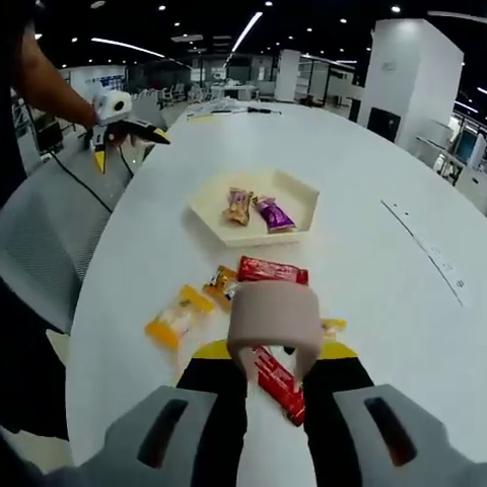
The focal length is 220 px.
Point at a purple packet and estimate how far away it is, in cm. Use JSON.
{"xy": [277, 222], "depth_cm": 31.7}
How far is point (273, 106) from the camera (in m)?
1.41
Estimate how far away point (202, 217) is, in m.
0.29
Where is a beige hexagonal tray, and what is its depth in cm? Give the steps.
Pixel: (295, 197)
Endpoints: (195, 212), (316, 204)
Size in the image = sqrt((316 - 195)^2 + (212 - 204)^2) = 121 px
Actual size: about 19.9 cm
Depth = focal length * actual size / size in the image = 220 * 19.9 / 121 = 36.2 cm
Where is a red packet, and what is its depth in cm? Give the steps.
Pixel: (253, 269)
Endpoints: (240, 268), (308, 272)
Size in the image = sqrt((308 - 240)^2 + (272 - 268)^2) = 68 px
Actual size: about 8.4 cm
Depth = focal length * actual size / size in the image = 220 * 8.4 / 68 = 27.2 cm
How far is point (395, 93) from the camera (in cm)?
204.5
